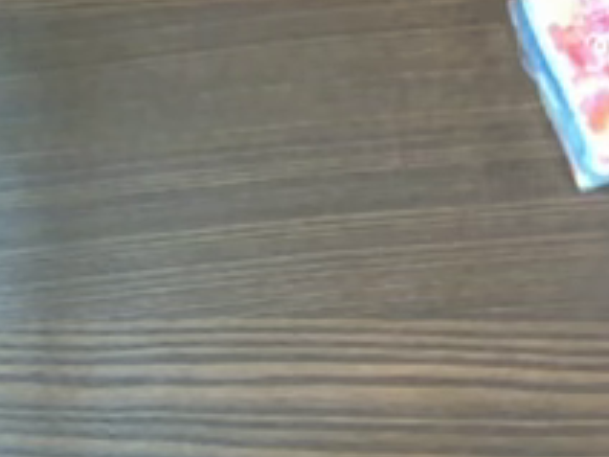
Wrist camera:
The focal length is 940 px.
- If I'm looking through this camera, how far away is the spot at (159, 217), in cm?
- About 33.8cm.
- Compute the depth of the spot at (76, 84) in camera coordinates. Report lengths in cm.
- Roughly 34.6cm from the viewpoint.
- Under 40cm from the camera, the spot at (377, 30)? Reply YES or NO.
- YES
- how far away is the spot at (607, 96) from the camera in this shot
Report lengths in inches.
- Around 12.3in.
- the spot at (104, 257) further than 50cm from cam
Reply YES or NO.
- NO
